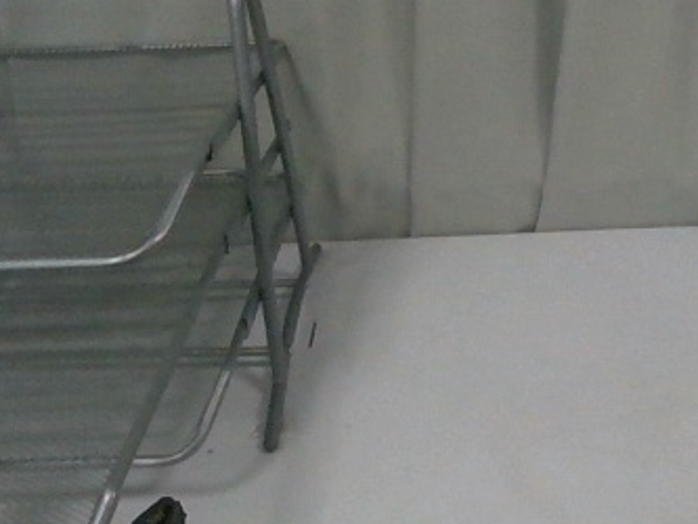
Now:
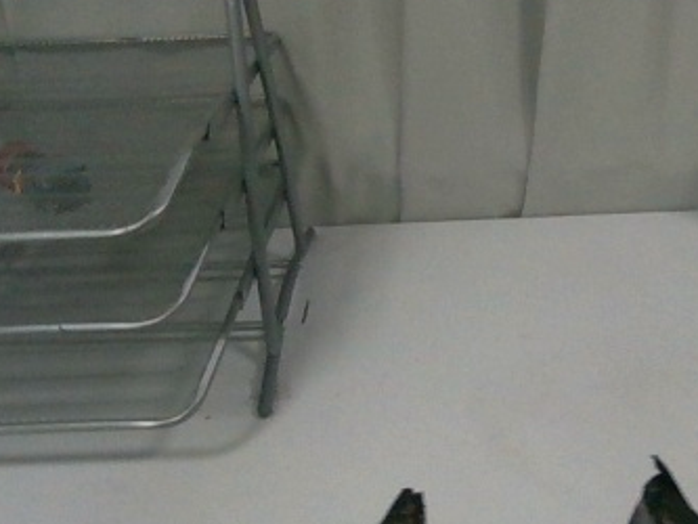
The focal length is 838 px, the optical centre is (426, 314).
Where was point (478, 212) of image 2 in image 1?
[492, 228]
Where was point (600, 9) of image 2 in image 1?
[621, 17]
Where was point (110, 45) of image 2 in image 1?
[108, 54]
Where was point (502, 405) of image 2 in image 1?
[522, 438]
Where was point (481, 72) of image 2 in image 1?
[496, 82]
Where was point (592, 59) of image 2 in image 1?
[612, 69]
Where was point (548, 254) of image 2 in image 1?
[565, 272]
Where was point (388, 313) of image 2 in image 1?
[400, 336]
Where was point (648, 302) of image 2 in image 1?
[673, 325]
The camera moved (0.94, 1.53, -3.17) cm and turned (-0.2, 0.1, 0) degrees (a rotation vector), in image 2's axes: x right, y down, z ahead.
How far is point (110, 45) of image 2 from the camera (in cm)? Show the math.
Match in image 1: (108, 54)
Lens distortion: small
Without the rotation = (108, 54) rotated by (0.2, -0.1, 0) degrees = (106, 51)
Parallax in y = 51 - 45 = 6 px, too small to triangulate
Depth by eye ≈ 67.9 cm
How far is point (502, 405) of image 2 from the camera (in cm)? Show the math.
Match in image 1: (522, 438)
Lens distortion: small
Without the rotation = (522, 438) rotated by (0.2, -0.1, 0) degrees = (520, 435)
Parallax in y = 435 - 405 = 30 px
Pixels from centre = 435 - 314 = 121 px
Depth = (focal length · move down - pixels from centre · move ahead) / parallax = (838 · 1.53 - 121 · (-3.17)) / 30 = (1282.14 - (-383.57)) / 30 = 1665.71 / 30 = 55.5 cm
